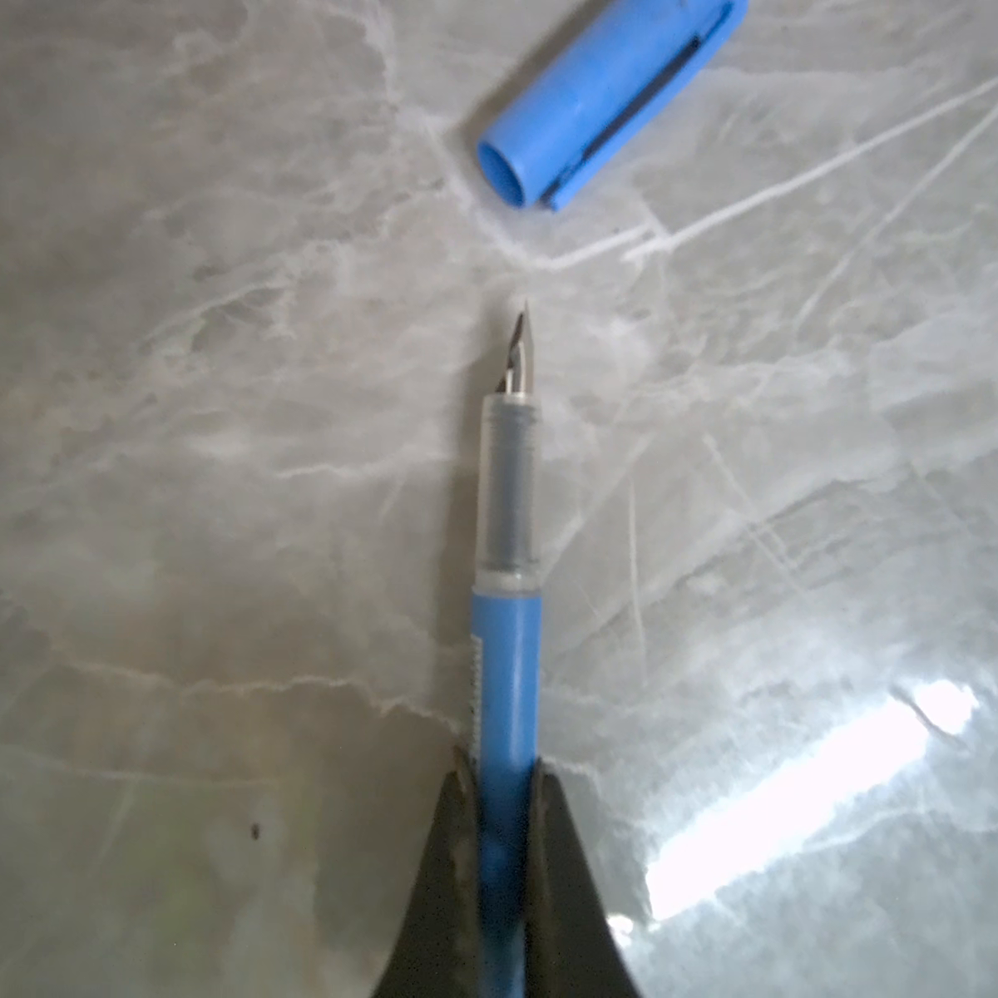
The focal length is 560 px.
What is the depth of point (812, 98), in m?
0.104
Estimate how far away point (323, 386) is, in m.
0.100
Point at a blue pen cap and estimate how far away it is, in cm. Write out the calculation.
Location: (606, 96)
Edge pixels: (570, 45), (647, 122)
Apparent size = √((647 − 570)² + (122 − 45)²) = 109 px
Physical size ≈ 1.7 cm
Depth = focal length × physical size / apparent size = 560 × 1.7 / 109 = 8.7 cm
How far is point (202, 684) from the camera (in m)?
0.098
